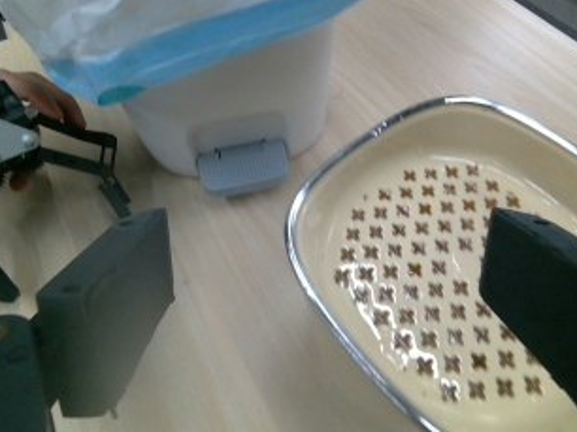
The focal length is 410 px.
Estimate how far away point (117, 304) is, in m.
0.072
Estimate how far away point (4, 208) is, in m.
0.336
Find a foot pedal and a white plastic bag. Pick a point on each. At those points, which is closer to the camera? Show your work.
Foot pedal: pixel (242, 168), depth ≈ 31.3 cm
White plastic bag: pixel (121, 34), depth ≈ 17.9 cm
Depths: 17.9 < 31.3
Answer: white plastic bag
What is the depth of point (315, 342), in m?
0.273
